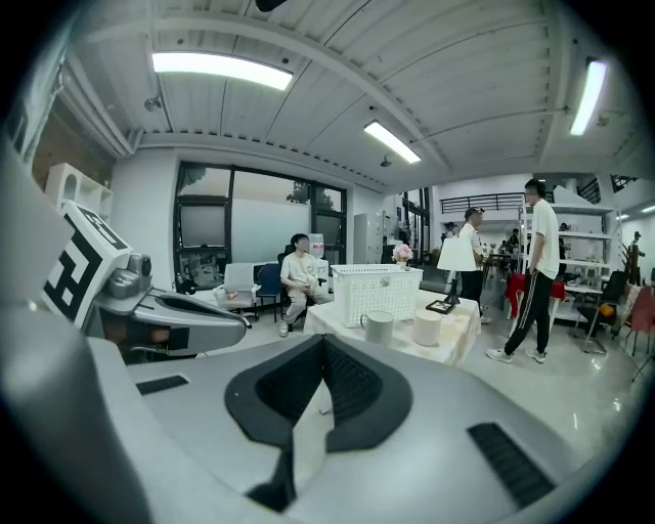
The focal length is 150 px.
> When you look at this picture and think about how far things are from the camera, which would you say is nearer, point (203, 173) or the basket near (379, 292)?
the basket near (379, 292)
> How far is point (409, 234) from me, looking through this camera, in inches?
approx. 168.5 inches
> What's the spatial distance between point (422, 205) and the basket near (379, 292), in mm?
approx. 6862 millimeters
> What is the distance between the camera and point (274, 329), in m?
approx. 1.915 meters
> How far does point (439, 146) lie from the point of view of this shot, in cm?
approx. 199.8 centimeters
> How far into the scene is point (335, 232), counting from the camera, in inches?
approx. 147.6 inches
